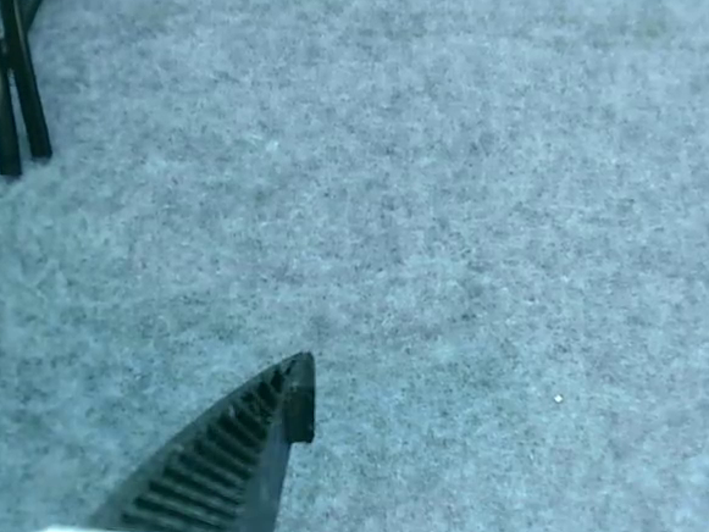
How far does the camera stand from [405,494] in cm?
14.1

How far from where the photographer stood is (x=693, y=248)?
0.554ft

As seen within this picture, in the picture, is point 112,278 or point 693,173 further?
point 693,173

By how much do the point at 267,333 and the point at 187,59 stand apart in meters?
0.087

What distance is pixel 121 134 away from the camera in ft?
0.517

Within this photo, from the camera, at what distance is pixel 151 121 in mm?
160

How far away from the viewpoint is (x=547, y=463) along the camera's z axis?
0.481 feet

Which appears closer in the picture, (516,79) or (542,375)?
(542,375)

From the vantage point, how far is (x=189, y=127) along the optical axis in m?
0.161

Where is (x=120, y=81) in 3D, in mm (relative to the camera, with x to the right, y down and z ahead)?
(-68, -54, 162)

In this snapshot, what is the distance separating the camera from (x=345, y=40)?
174mm

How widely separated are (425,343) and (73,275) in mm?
96

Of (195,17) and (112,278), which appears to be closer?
(112,278)

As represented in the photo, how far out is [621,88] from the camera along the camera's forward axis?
0.594ft

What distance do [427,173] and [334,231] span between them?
3.4 cm

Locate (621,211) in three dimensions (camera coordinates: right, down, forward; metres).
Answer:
(0.082, -0.017, 0.169)

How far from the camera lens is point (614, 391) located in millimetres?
154

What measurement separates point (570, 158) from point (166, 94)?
0.124 meters

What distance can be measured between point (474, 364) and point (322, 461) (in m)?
0.048

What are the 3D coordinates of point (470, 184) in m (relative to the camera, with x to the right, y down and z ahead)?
(0.035, -0.024, 0.166)

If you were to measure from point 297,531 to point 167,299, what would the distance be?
68 mm
